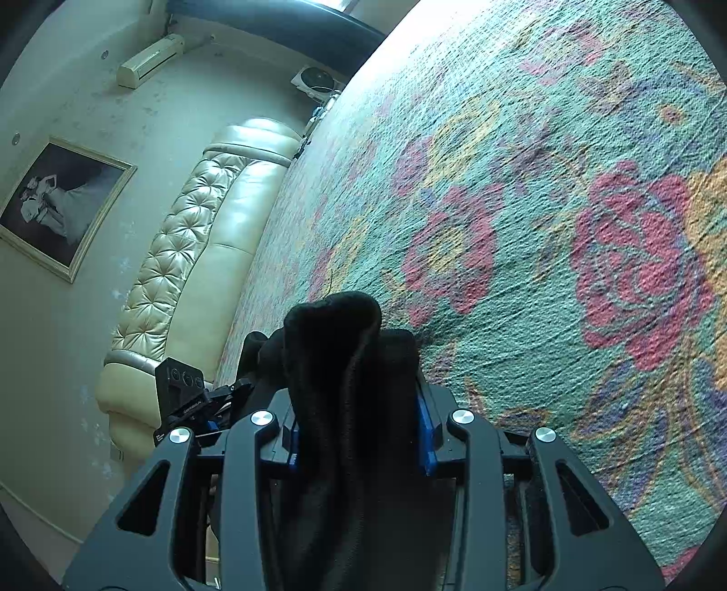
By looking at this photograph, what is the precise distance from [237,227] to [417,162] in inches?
50.36

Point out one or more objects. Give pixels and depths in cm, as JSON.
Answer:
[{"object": "cream tufted leather sofa", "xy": [196, 255], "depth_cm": 116.9}]

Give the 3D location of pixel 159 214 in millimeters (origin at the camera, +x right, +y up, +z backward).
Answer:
(-1238, 478, -1314)

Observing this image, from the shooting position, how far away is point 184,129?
149.9 centimetres

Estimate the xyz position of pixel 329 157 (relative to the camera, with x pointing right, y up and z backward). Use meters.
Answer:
(-0.077, 0.296, -0.560)

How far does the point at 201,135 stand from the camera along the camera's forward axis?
1550 millimetres

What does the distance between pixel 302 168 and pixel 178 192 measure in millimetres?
1034

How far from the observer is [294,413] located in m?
0.09

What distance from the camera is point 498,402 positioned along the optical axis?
8.0 centimetres

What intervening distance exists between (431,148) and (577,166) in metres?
0.12

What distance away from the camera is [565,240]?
0.08 meters

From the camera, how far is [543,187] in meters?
0.09

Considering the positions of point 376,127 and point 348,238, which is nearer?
point 348,238

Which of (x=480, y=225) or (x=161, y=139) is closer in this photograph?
(x=480, y=225)

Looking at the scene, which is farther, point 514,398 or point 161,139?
point 161,139

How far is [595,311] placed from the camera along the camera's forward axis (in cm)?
6.0

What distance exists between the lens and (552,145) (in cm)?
8.6

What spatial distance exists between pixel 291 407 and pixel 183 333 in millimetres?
1206
